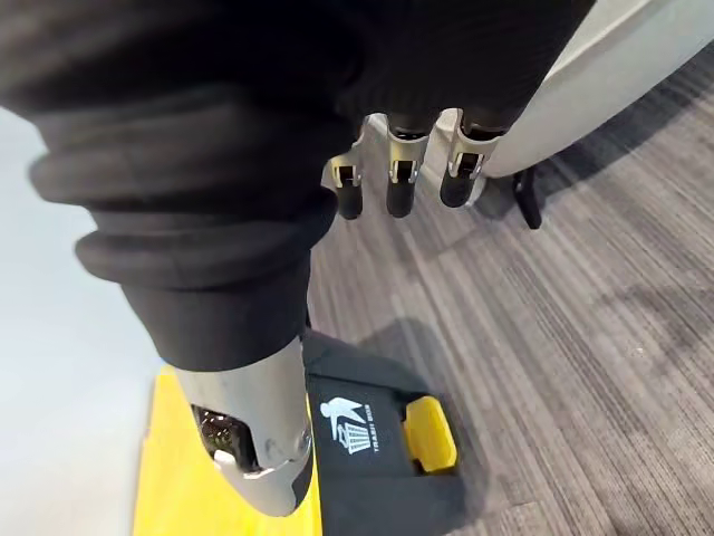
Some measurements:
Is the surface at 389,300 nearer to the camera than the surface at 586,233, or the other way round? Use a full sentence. Of the two, the surface at 586,233 and the surface at 389,300, the one nearest the camera is the surface at 586,233.
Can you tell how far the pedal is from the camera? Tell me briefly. From the lens, the pedal is about 58 centimeters away.
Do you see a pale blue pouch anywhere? no
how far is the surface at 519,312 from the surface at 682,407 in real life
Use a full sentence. The estimated distance from the surface at 519,312 to the surface at 682,407 is 24 centimeters.
